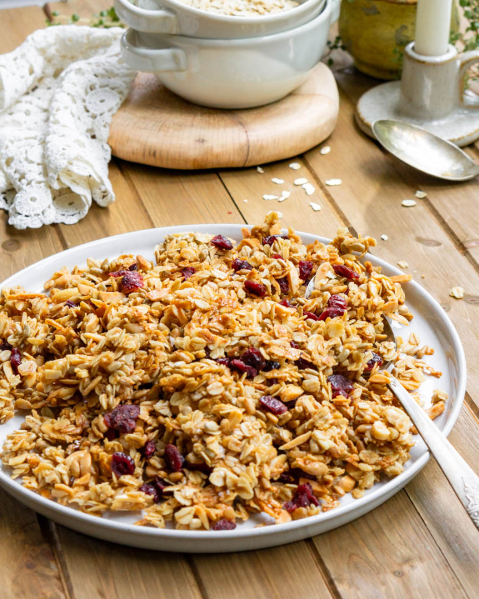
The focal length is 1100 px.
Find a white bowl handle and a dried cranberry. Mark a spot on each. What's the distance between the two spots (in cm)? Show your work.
White bowl handle: pixel (151, 57), depth ≈ 71.9 cm
Dried cranberry: pixel (123, 418), depth ≈ 53.0 cm
Offset in the image plane ≈ 21.5 cm
Depth offset = 71.9 - 53.0 = 18.9 cm
Total distance = sqrt(offset in the image plane^2 + depth offset^2) = sqrt(21.5^2 + 18.9^2) = 28.6 cm
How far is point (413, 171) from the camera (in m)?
0.743
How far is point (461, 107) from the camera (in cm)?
77.6
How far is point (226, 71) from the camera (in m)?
0.722
